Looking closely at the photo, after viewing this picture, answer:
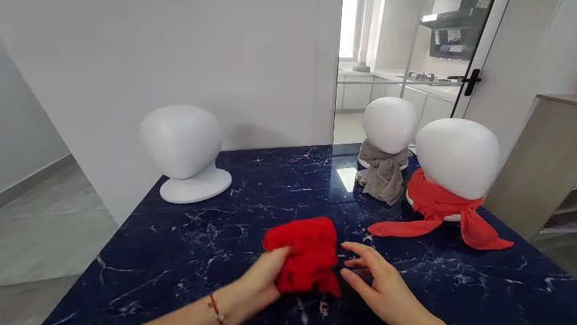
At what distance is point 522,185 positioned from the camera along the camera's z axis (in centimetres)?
107.0

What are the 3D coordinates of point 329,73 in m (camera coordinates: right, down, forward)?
(0.128, -0.382, 0.708)

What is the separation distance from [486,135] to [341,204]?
14.99 inches

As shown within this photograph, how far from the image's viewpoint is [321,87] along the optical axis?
74.7 cm

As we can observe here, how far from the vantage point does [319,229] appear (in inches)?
15.89

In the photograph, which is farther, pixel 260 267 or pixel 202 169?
pixel 202 169

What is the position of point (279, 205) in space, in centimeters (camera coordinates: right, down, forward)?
(-1.5, 13.0, 62.3)

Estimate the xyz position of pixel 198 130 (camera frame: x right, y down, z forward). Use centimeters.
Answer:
(-19.6, -10.1, 57.7)

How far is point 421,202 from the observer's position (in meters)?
0.531

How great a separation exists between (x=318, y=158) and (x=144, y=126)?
1.564 ft

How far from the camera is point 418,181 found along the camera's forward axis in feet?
1.793

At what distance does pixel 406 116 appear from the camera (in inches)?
23.79

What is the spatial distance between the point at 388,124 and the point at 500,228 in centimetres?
40.8

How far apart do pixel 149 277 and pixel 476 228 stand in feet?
1.949

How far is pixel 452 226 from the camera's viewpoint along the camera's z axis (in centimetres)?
50.8

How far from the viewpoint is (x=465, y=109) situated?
1.091 m

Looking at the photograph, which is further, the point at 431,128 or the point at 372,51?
the point at 372,51

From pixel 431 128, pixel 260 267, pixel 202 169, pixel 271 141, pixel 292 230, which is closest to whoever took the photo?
pixel 260 267

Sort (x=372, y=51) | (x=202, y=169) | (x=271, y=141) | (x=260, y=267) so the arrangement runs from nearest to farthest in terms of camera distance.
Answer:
(x=260, y=267), (x=202, y=169), (x=271, y=141), (x=372, y=51)

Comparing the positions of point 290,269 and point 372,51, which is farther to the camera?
point 372,51

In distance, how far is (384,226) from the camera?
512 millimetres

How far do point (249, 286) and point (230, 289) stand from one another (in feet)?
0.074

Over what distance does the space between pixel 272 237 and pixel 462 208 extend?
381 mm
